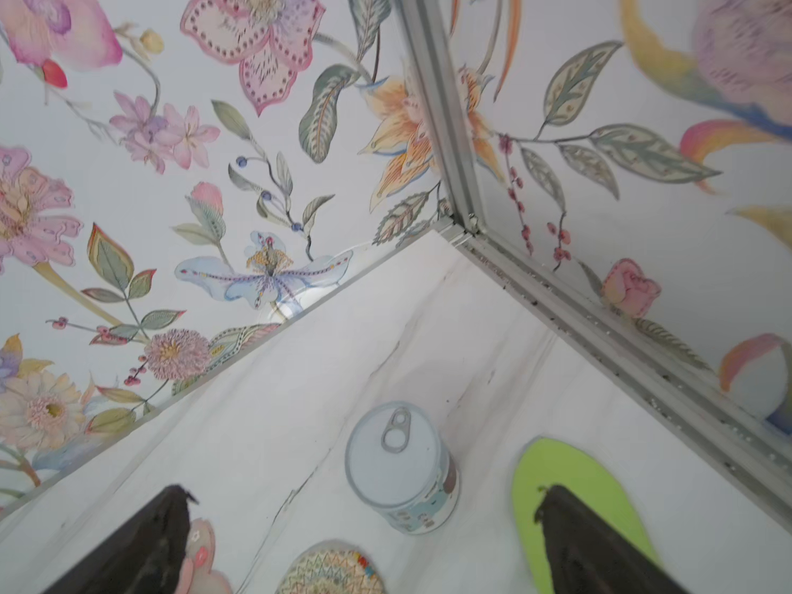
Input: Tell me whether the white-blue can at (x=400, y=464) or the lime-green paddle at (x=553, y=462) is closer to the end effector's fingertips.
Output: The white-blue can
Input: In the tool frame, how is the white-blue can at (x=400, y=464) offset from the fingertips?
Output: Right by 1.2 inches, down by 4.9 inches, forward by 4.6 inches
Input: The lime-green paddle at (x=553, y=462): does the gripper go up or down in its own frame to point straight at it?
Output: Down
